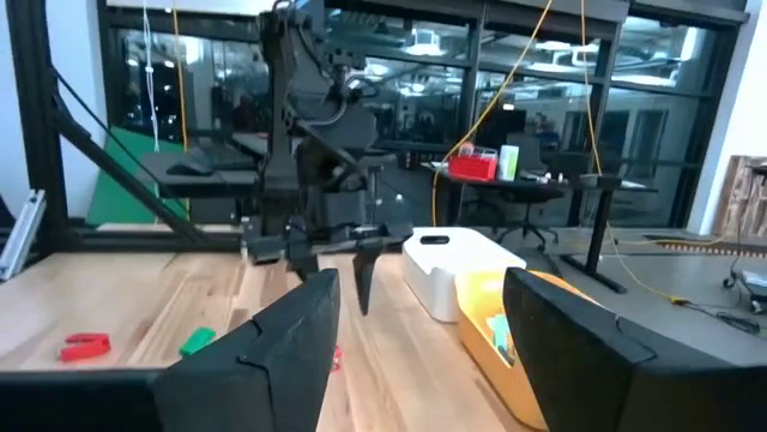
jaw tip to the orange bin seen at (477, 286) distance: 41.4 cm
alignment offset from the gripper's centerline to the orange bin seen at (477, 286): 10.0 cm right / 20.8 cm down
